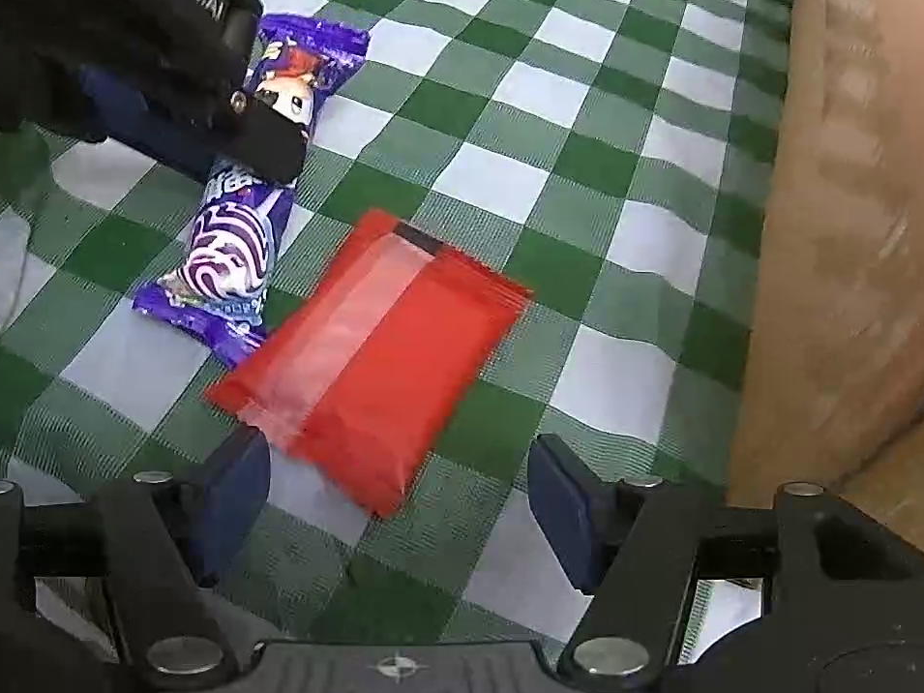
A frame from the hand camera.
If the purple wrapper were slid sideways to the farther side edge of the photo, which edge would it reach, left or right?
Right.
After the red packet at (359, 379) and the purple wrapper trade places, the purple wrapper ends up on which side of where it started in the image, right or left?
Right.
